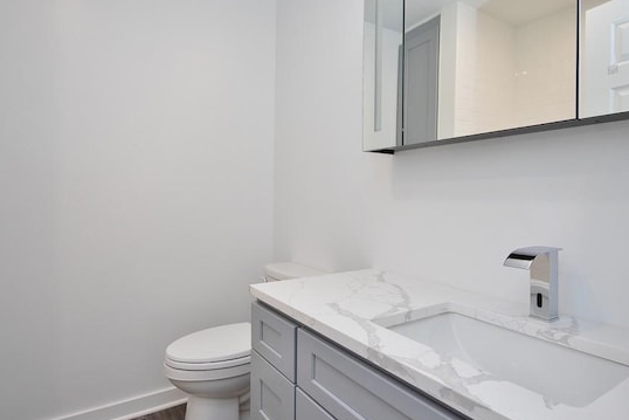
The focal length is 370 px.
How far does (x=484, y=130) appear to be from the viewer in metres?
1.07

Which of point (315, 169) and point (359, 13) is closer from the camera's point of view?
point (359, 13)

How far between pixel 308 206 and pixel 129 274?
99 cm

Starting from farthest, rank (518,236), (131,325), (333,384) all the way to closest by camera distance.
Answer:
(131,325) → (518,236) → (333,384)

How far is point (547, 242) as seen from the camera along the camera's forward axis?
3.28ft

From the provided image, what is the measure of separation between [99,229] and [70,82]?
72 cm

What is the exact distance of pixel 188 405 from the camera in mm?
1645

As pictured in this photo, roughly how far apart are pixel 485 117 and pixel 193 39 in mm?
1687

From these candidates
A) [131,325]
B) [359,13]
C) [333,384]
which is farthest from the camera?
[131,325]

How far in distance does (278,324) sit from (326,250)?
0.80 metres

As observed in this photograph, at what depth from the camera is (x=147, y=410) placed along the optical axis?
78.0 inches

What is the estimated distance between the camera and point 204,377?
5.01 ft

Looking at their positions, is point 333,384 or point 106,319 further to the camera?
point 106,319

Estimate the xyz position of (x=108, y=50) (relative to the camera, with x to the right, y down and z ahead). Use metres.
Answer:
(-1.04, -0.80, 1.85)

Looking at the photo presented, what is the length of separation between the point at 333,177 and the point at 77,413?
168 cm

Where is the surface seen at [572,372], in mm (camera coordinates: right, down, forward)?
(548, 344, 806)

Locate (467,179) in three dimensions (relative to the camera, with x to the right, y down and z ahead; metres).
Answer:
(0.49, -0.10, 1.20)

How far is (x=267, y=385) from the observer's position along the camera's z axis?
1.18 meters

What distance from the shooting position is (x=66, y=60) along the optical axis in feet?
5.75

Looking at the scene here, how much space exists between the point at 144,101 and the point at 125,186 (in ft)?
1.51

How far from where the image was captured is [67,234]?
1780mm

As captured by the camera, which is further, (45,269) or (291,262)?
(291,262)

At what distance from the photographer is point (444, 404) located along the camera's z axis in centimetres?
62
